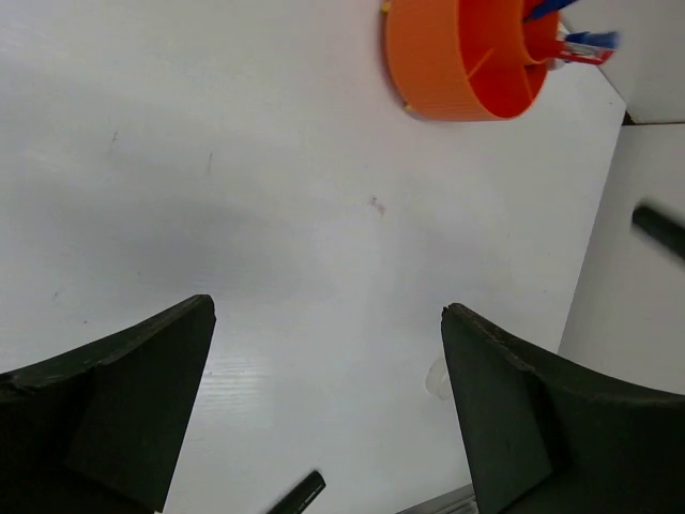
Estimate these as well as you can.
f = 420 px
The organiser @ (x=444, y=75) appears at a camera distance of 33.3cm.
The camera sees the point at (x=537, y=209) at a depth of 62.8cm.
The blue-capped bottle @ (x=588, y=45) has a depth from the camera of 33.2cm.
The range from the camera to the point at (x=152, y=86) is 27.3cm.
In this image, the depth of the point at (x=153, y=90) is roughly 27.4cm.
The distance from the organiser @ (x=444, y=75) to the point at (x=152, y=86) is 21.7cm.
